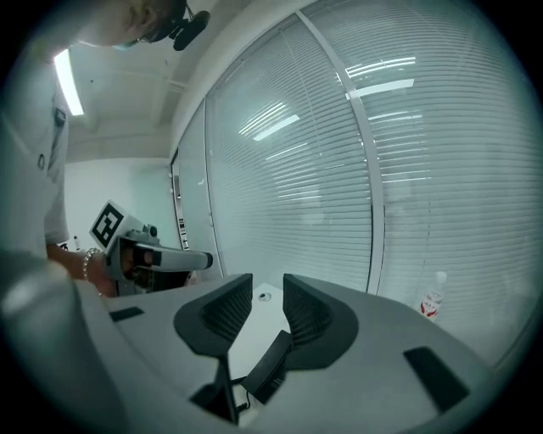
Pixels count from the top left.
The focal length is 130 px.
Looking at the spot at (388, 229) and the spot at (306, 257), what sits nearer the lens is the spot at (388, 229).
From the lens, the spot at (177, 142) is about 1.68 metres away.
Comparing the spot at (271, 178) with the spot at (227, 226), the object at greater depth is the spot at (227, 226).
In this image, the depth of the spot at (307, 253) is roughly 0.53 metres.
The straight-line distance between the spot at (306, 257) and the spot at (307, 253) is 0.02 metres.
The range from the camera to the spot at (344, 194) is 0.41 metres.
